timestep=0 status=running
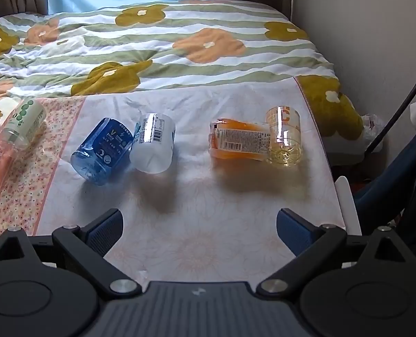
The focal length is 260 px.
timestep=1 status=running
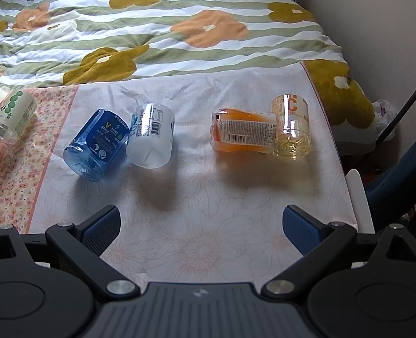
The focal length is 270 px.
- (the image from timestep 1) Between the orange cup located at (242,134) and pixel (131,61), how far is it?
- 0.596 m
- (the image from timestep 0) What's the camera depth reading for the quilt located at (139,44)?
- 0.940 m
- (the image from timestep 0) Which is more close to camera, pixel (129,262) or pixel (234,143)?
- pixel (129,262)
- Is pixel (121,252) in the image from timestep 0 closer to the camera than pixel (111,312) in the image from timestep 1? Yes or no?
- no
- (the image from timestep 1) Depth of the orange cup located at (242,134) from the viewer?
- 0.348 m
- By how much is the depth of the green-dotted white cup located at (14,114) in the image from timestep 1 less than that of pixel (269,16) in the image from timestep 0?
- 0.772 m
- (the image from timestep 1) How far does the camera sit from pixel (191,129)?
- 0.411 m
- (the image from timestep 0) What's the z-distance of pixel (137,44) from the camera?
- 0.937 m
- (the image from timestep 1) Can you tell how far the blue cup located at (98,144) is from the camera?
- 0.327 m
